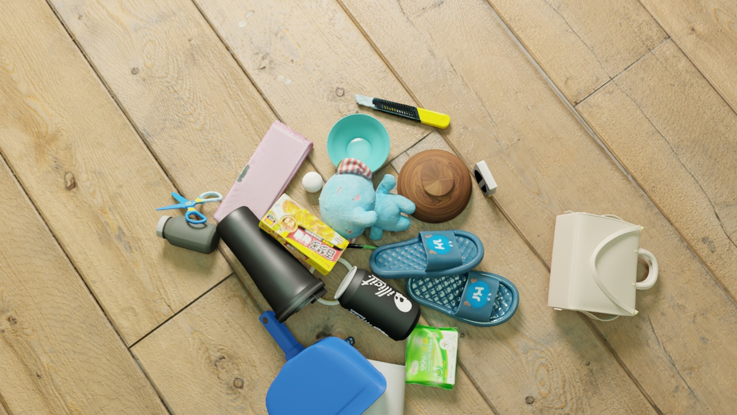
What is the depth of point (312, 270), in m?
1.004
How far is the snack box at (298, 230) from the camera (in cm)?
95.6
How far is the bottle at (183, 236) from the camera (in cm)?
101.1
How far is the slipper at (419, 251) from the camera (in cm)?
98.2
